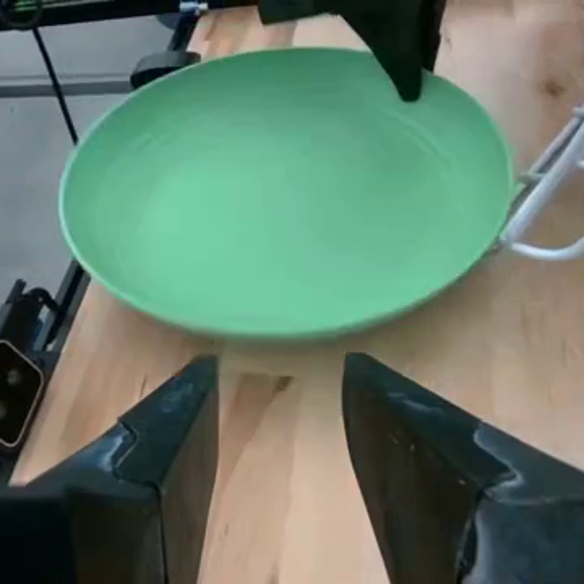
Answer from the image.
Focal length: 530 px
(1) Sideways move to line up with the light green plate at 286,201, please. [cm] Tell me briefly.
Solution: Roughly 2.5 centimeters right.
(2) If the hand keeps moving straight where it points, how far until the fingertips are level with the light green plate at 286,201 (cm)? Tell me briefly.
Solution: Close to 24.0 centimeters.
